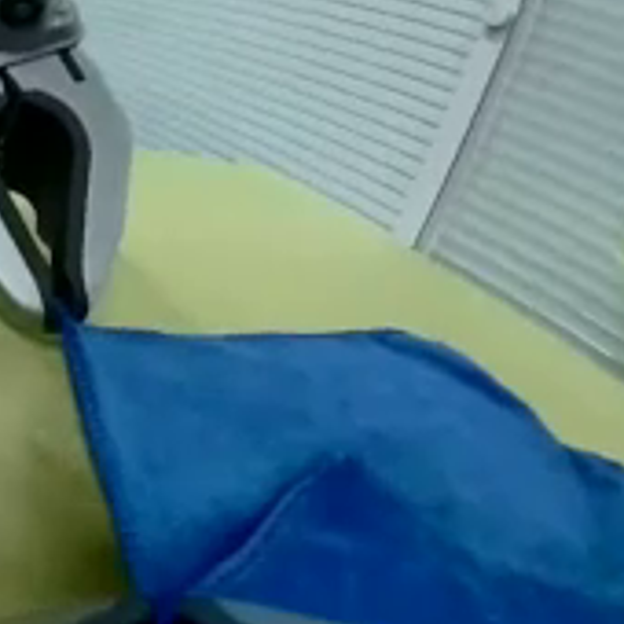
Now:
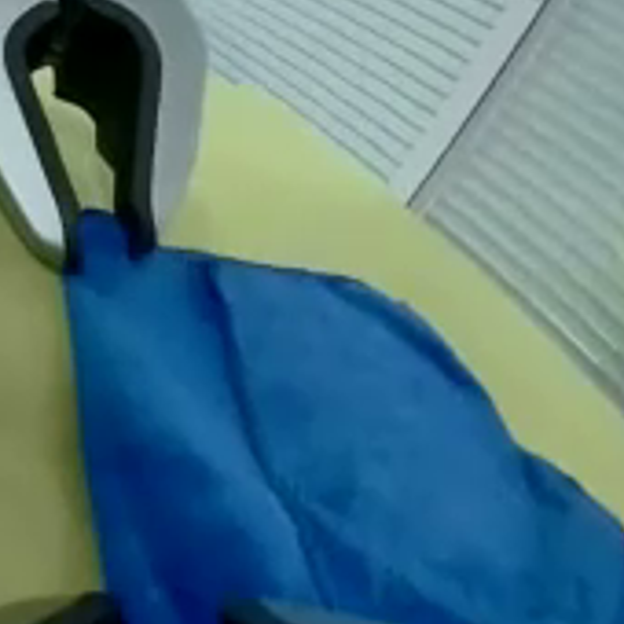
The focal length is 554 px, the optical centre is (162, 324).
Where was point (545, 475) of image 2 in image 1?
[591, 464]
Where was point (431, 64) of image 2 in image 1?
[410, 110]
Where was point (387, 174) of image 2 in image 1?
[389, 223]
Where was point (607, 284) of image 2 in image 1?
[609, 285]
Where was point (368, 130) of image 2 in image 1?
[364, 185]
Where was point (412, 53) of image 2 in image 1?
[392, 104]
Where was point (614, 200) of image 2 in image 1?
[601, 206]
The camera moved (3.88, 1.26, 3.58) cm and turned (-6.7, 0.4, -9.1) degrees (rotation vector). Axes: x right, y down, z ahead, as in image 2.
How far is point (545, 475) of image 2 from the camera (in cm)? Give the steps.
Match in image 1: (591, 464)
Lens distortion: too large to triangulate
Depth ~ 20.8 cm
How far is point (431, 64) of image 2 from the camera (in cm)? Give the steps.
Match in image 1: (410, 110)
Lens distortion: too large to triangulate
Depth ~ 54.4 cm
